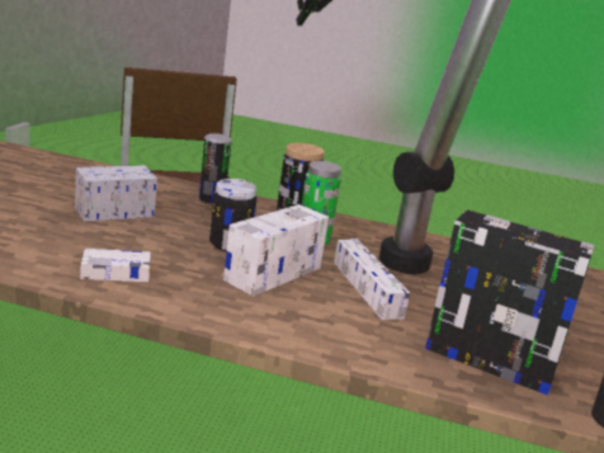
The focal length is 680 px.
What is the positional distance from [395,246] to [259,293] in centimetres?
28.1

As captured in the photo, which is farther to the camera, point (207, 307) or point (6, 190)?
point (6, 190)

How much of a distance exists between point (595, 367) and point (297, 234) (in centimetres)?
45.9

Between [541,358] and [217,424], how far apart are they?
131.8cm

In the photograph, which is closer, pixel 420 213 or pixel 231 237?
pixel 231 237

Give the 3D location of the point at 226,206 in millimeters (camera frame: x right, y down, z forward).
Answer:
(-124, -33, 1107)

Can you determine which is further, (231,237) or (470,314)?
(231,237)

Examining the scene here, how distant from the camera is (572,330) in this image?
1.06 meters

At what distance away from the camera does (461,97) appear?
40.86 inches

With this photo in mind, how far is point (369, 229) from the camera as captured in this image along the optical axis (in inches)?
52.62

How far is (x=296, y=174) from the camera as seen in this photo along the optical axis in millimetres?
1225

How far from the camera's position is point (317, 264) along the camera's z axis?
1.12m

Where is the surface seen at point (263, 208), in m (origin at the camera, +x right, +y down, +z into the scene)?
(-0.078, -0.036, 1.356)

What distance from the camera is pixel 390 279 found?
102.8 cm

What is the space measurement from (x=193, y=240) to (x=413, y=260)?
1.231ft

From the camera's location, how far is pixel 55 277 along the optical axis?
3.196 feet

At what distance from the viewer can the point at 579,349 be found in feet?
3.31
